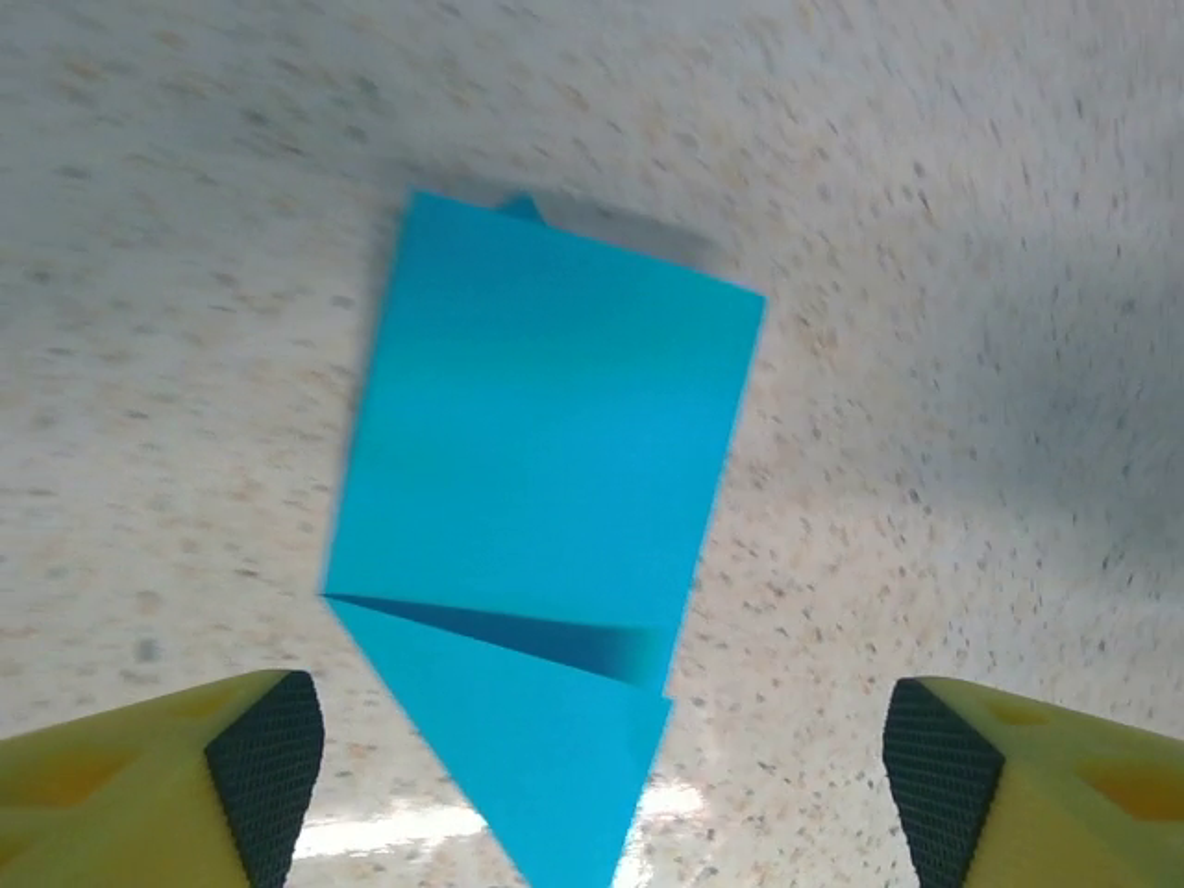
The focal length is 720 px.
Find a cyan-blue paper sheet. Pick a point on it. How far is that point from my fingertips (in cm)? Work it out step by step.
Where the fingertips would meet: at (601, 707), depth ~ 9.3 cm
Cyan-blue paper sheet: at (552, 396), depth ~ 18.0 cm
Ahead = object depth - fingertip depth = 18.0 - 9.3 = 8.7 cm
Right of the fingertips ~ -1.1 cm
Down from the fingertips ~ -4.6 cm
Straight-line distance = sqrt(ahead**2 + right**2 + down**2) = sqrt(8.7**2 + (-1.1)**2 + (-4.6)**2) = 9.9 cm
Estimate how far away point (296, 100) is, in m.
0.168
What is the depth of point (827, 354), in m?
0.222
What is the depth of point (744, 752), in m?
0.219
